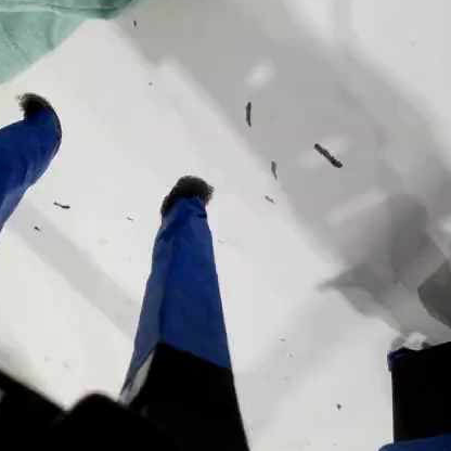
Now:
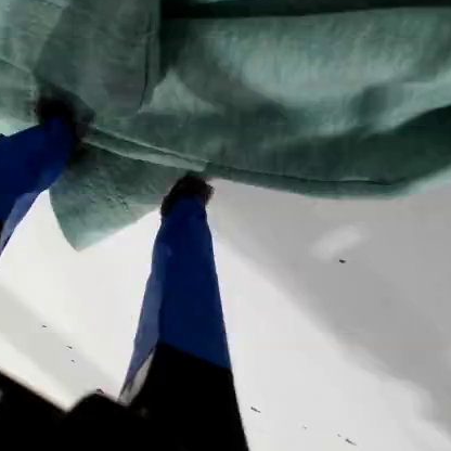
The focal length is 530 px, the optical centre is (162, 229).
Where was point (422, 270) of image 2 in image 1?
[226, 51]
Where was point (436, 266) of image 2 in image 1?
[232, 45]
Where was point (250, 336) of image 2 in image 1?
[142, 138]
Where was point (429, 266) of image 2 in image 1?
[229, 46]
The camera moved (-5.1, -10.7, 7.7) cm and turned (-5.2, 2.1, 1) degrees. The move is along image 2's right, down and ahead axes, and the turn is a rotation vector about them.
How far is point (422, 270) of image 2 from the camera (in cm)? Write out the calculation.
Match in image 1: (226, 51)
Lens distortion: small
With the camera's turn undone = (226, 51) rotated by (5.2, -2.1, -1) degrees = (205, -5)
Disparity in y = -5 - 270 = -275 px
Pixels from centre = -5 - 229 = -234 px
Depth = (focal length · move down - pixels from centre · move ahead) / disparity = (530 · (-10.7) - (-234) · 7.7) / (-275) = (-5671 - (-1801.8)) / (-275) = -3869.2 / (-275) = 14.1 cm
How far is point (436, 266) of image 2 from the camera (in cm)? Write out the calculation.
Match in image 1: (232, 45)
Lens distortion: small
With the camera's turn undone = (232, 45) rotated by (5.2, -2.1, -1) degrees = (211, -11)
Disparity in y = -11 - 266 = -277 px
Pixels from centre = -11 - 229 = -240 px
Depth = (focal length · move down - pixels from centre · move ahead) / disparity = (530 · (-10.7) - (-240) · 7.7) / (-277) = (-5671 - (-1848)) / (-277) = -3823 / (-277) = 13.8 cm
